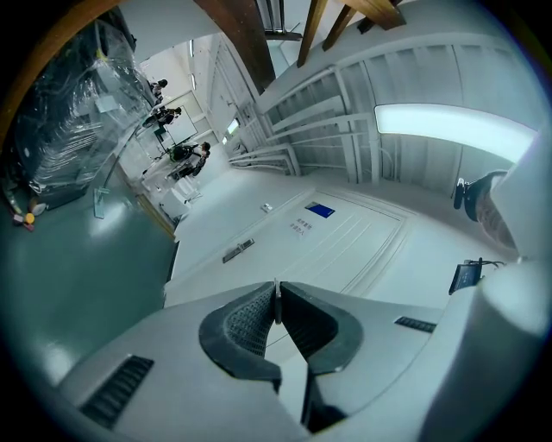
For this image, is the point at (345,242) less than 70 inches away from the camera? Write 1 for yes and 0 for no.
1
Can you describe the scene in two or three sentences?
A wide fisheye view shows a pale indoor space with a green floor and a large white panelled surface carrying a small blue sign. A big object wrapped in clear plastic stands on the left, and a few people are in the background. The dark jaws of a gripper are at the bottom of the view.
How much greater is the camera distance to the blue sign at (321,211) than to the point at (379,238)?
approx. 17.0 inches
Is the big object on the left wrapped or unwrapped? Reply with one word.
Wrapped
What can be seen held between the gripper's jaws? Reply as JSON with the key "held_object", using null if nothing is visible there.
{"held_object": null}
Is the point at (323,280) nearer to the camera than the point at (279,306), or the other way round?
the point at (279,306)
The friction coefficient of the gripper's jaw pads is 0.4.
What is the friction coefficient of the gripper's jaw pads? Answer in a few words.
It is 0.4.
